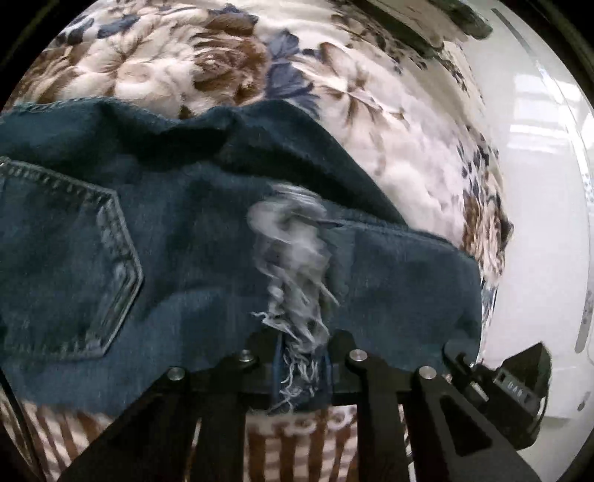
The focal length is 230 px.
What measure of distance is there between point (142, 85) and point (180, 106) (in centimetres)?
3.7

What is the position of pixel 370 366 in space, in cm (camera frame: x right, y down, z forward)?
(2.6, 4.1, 7.2)

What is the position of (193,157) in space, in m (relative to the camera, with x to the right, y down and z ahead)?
(-0.061, -0.056, 0.117)

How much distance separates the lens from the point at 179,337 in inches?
4.28

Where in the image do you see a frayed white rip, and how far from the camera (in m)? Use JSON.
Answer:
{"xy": [293, 260], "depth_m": 0.120}

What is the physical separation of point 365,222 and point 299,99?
108 mm

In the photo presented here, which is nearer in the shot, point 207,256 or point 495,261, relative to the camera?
point 207,256

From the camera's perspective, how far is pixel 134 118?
0.289ft

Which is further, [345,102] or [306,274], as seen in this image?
[345,102]

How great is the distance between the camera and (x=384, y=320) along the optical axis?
0.163m

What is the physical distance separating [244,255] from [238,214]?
0.024 meters

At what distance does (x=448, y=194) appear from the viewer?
232 millimetres

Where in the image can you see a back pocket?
[67, 267]

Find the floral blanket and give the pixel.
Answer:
[178,71]

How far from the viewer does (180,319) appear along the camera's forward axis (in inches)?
4.39

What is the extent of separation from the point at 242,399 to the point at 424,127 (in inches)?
12.03

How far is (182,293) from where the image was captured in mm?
116

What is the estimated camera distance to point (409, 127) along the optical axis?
20.2 cm

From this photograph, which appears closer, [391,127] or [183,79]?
[183,79]

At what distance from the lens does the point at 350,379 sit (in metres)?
0.070
